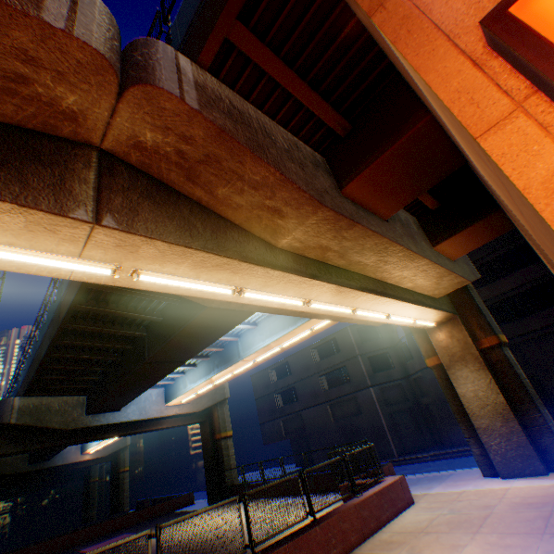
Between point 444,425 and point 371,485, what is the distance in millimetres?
14862

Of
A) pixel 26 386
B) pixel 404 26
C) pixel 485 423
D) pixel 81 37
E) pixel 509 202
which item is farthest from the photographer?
pixel 26 386

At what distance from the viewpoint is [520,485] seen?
10129mm

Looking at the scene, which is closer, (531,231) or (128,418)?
(531,231)

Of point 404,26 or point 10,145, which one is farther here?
point 10,145

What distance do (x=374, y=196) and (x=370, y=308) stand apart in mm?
4055

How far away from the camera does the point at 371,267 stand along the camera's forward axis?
8.59m

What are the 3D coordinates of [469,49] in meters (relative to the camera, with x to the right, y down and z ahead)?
(1.10, -1.31, 1.73)

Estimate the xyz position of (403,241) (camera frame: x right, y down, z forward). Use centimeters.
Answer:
(349, -99, 827)

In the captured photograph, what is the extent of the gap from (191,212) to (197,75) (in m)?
2.26

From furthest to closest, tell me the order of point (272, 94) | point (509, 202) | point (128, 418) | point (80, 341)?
1. point (128, 418)
2. point (80, 341)
3. point (272, 94)
4. point (509, 202)

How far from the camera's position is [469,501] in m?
9.90

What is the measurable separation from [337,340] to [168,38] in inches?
1125

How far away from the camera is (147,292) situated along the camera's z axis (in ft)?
36.9

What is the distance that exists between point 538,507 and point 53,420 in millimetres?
23565

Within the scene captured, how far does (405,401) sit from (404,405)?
499 mm

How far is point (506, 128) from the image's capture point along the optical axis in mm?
1528

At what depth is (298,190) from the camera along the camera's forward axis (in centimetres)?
543

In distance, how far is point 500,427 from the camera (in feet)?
38.2

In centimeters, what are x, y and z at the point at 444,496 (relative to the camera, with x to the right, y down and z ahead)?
(623, 817, 1111)

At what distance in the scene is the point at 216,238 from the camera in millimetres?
5386

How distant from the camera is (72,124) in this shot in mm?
4170

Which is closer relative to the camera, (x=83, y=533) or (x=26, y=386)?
(x=26, y=386)
